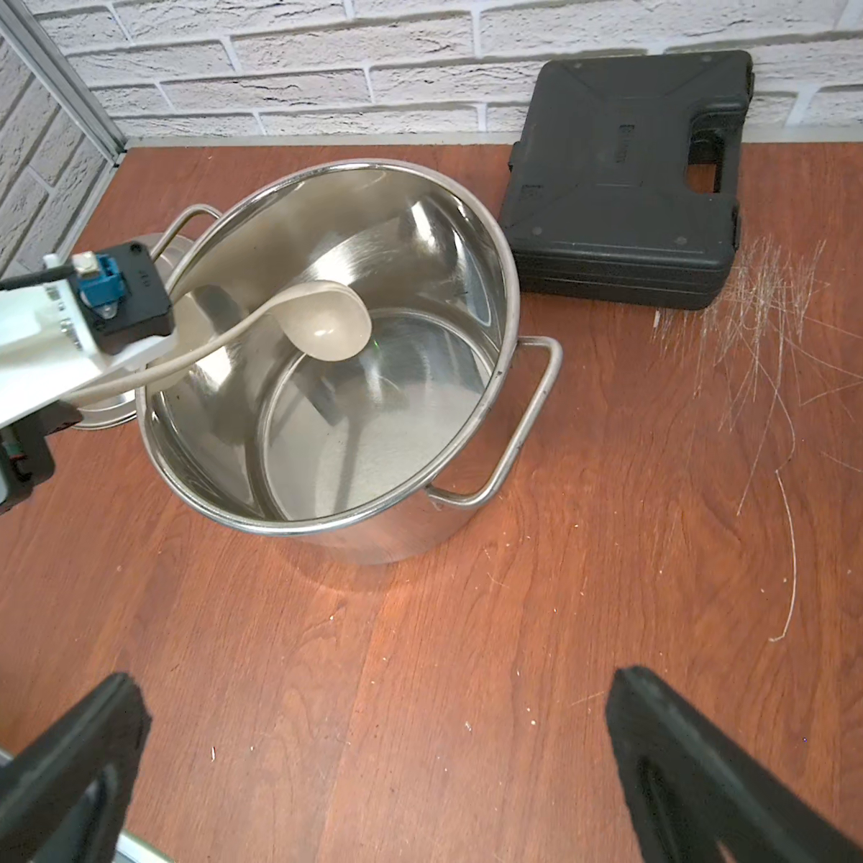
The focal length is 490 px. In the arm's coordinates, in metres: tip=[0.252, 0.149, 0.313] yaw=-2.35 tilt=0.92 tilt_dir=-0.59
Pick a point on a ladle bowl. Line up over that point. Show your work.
Ladle bowl: pixel (331, 323)
Going straight down, the gripper lands at: (480, 674)
Offset right in the image ≈ -0.116 m
Offset up in the image ≈ 0.281 m
Image right, in the arm's axes = (cos(yaw), sin(yaw)) = (cos(-2.35), sin(-2.35)) = (-0.703, -0.711)
Image up, in the arm's axes = (-sin(yaw), cos(yaw)) = (0.711, -0.703)
Move = offset right × image right + offset up × image up = -0.116 × (-0.703, -0.711) + 0.281 × (0.711, -0.703) = (0.281, -0.115) m
Goal = tip + move = (0.252, 0.149) + (0.281, -0.115) = (0.533, 0.034) m
Distance to move = √(0.281² + (-0.115)²) = 0.304 m
Already lined up (within 0.02 m)? 0.304 ≥ 0.02, so no
